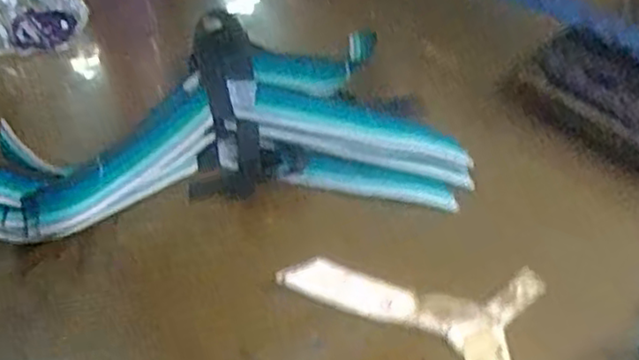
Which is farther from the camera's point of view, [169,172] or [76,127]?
[76,127]

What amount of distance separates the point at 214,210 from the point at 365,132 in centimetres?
13.1

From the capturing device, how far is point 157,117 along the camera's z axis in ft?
1.846

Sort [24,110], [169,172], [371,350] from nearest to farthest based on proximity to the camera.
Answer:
[371,350], [169,172], [24,110]

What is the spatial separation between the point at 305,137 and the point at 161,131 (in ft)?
0.385

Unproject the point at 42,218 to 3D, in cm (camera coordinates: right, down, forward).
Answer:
(-19.6, 2.7, 47.6)

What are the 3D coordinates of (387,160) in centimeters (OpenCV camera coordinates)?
(5.1, -1.5, 53.5)

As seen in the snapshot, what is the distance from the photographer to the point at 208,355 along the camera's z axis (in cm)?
44.1

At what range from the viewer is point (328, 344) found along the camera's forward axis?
42.8 cm

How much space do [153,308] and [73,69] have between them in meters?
0.315

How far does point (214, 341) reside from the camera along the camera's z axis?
45.0 cm

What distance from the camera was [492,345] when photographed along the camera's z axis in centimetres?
43.1

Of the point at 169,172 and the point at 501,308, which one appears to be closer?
the point at 501,308

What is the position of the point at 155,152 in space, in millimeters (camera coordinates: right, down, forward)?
(-131, -22, 545)

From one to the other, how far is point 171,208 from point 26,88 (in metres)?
0.292

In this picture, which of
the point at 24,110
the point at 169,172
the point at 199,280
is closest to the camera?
the point at 199,280

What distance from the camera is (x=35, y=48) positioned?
0.663 metres

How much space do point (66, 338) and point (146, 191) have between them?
0.126 metres

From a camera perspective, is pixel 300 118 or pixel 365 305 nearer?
pixel 365 305

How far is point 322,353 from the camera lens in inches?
16.69

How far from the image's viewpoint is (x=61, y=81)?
27.48 inches

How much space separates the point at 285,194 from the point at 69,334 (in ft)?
0.622

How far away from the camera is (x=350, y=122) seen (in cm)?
55.0
